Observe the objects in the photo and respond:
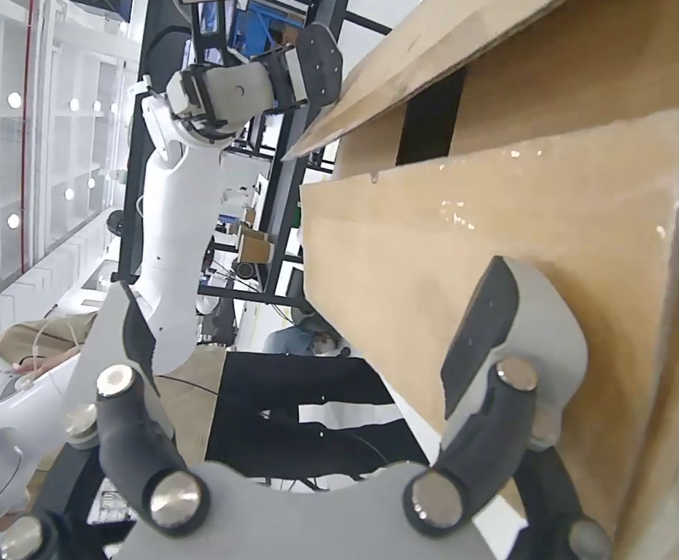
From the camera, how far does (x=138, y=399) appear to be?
0.07 meters

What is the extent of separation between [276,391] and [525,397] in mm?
1031

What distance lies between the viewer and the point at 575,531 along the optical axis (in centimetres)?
6.8

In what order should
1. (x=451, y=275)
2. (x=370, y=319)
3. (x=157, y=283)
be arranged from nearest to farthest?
(x=451, y=275)
(x=370, y=319)
(x=157, y=283)

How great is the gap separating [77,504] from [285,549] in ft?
0.15

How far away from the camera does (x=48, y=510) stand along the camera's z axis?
0.06 metres

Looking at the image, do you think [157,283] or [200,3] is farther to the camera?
[157,283]

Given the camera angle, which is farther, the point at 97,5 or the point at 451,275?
the point at 97,5

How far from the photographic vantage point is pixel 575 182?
0.312 ft

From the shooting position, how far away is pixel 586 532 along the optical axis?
0.07 meters

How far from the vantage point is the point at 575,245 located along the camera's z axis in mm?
95

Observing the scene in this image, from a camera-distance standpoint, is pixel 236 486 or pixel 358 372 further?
pixel 358 372

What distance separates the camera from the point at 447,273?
0.15 meters

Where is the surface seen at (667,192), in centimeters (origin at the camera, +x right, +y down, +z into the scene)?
(7.3, -1.9, 7.5)

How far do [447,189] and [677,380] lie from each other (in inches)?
3.68

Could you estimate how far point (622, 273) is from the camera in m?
0.08

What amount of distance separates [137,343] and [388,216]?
0.14m

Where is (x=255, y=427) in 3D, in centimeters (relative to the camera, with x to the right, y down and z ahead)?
(-22.1, 38.7, 94.5)

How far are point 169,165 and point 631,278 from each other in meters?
0.43

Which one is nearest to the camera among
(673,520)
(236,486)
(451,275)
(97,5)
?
(236,486)

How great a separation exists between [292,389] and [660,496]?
102.2cm

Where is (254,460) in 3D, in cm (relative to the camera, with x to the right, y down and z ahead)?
(-21.6, 45.4, 91.5)

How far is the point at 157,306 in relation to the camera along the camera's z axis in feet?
1.51
